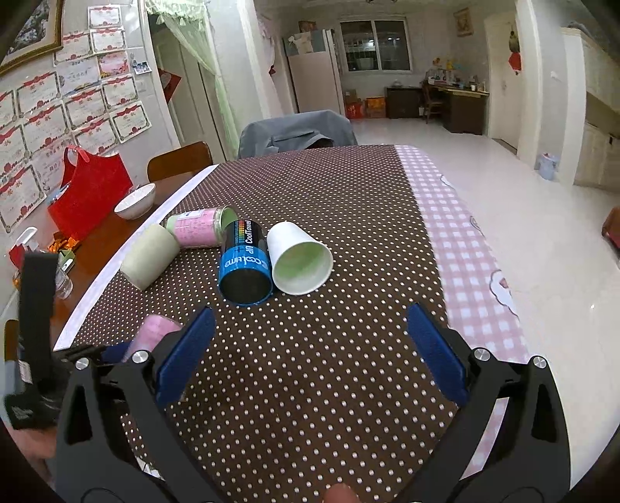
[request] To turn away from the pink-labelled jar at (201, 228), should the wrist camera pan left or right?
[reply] Right
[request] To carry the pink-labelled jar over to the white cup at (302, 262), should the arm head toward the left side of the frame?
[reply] No
